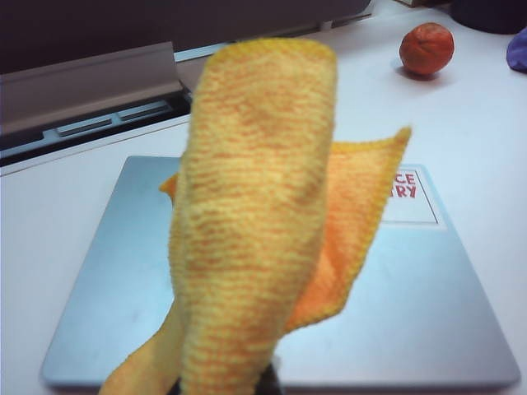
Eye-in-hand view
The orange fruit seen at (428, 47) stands 7.1 cm high.
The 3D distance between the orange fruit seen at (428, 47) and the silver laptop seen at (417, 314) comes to 43.1 cm.
